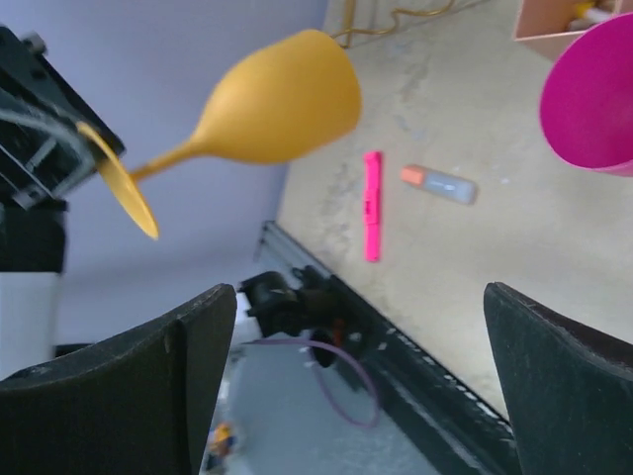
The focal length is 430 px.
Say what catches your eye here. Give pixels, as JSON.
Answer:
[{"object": "yellow glass", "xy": [278, 99]}]

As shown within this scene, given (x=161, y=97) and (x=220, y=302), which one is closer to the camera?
(x=220, y=302)

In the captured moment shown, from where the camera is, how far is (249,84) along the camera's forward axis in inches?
10.93

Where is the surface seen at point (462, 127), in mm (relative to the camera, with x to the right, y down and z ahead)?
(176, -133, 503)

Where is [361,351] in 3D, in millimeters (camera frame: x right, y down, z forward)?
(67, 170, 632)

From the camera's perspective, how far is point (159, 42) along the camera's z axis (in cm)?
70.3

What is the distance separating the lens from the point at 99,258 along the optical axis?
2.609 feet

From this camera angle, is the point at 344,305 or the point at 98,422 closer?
the point at 98,422

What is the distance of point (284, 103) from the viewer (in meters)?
0.280

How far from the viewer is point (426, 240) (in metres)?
0.542

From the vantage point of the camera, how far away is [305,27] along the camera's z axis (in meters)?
0.793

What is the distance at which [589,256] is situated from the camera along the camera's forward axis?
368 mm

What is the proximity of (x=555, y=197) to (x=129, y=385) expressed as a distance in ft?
1.379

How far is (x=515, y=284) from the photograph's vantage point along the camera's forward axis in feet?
1.413

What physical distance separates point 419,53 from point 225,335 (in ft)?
1.772

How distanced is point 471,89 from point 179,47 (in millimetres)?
477

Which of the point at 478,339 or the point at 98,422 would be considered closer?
the point at 98,422

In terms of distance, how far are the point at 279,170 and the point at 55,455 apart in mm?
842
